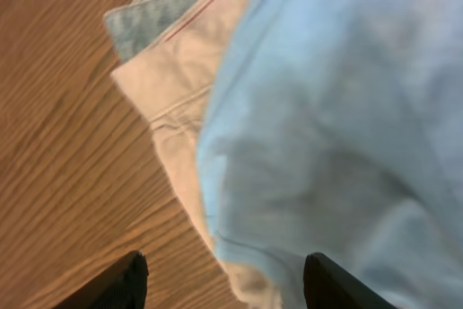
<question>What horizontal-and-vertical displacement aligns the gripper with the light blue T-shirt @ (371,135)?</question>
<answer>8 cm to the right, 2 cm up</answer>
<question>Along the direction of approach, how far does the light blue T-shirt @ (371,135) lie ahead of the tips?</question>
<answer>Approximately 9 cm</answer>
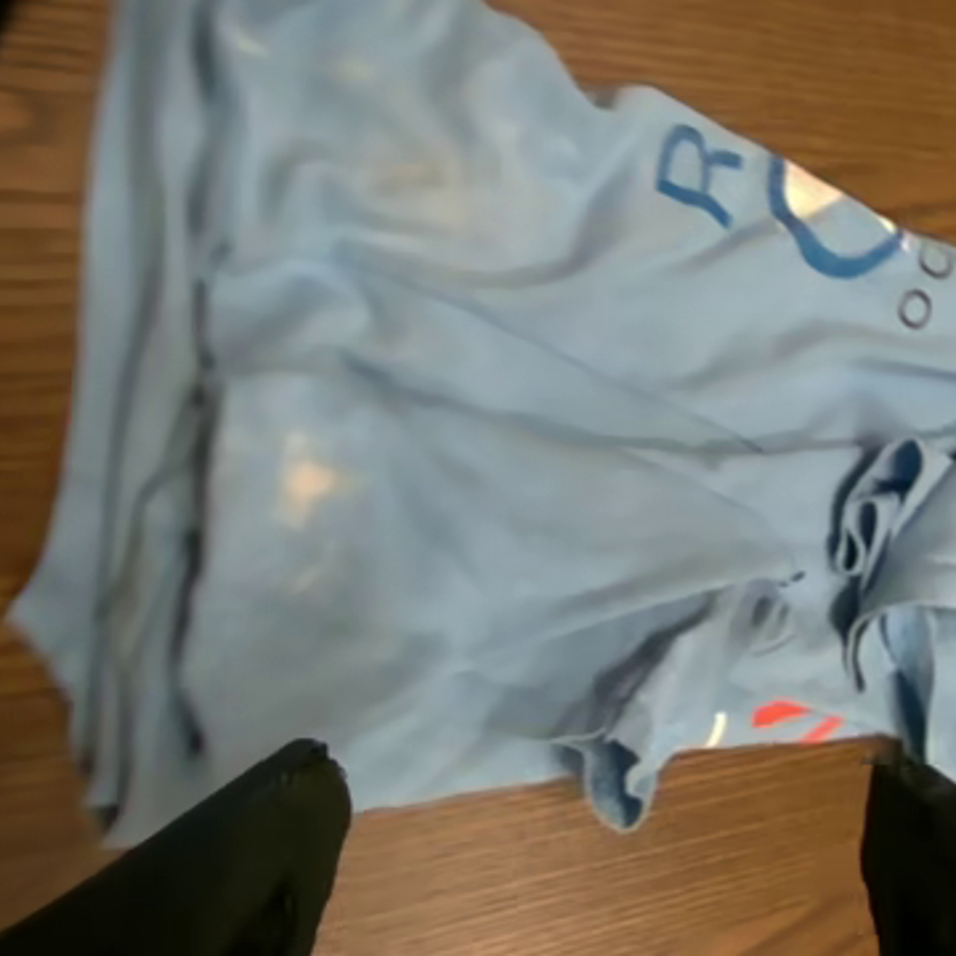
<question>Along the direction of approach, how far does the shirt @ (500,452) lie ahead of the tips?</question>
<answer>Approximately 18 cm</answer>
